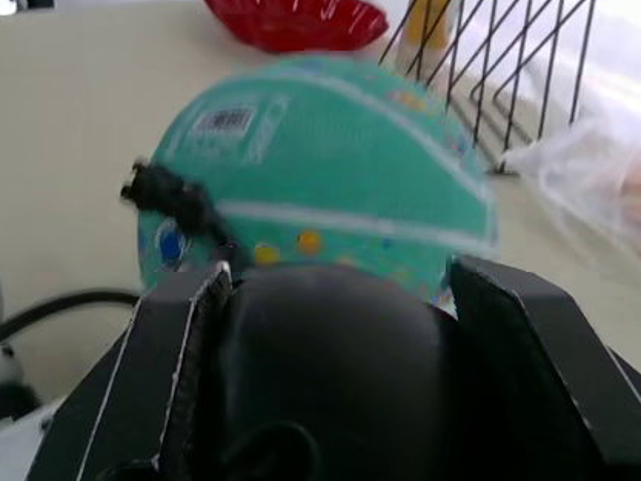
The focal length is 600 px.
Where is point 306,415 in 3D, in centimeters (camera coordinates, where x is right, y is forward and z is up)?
(-0.1, 6.5, -1.9)

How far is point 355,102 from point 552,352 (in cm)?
18.7

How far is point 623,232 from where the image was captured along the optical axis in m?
0.496

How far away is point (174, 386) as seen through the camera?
0.203 ft

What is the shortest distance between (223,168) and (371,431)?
179 millimetres

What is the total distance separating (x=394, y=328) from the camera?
7.6 cm

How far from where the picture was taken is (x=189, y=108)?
0.271m

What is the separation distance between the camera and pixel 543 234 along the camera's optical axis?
1.630 feet

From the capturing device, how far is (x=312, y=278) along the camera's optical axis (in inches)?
3.18

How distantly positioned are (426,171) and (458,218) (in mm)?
23

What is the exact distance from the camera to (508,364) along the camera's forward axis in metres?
0.073

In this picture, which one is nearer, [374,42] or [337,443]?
[337,443]

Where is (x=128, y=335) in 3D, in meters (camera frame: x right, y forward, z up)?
(-0.022, 0.069, -0.011)

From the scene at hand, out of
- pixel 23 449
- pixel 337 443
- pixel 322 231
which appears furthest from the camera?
pixel 322 231

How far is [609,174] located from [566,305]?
536 millimetres

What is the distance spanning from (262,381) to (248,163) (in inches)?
6.68

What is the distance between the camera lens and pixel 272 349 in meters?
0.070

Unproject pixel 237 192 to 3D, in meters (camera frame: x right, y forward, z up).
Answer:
(-0.031, 0.227, 0.018)

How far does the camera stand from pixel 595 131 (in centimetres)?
59.9

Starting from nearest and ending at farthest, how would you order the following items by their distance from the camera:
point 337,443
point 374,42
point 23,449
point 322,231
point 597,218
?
point 337,443
point 23,449
point 322,231
point 597,218
point 374,42

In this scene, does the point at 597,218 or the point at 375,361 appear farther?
the point at 597,218

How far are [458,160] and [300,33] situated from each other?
1.694 feet

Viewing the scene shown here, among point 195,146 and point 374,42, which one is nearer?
point 195,146
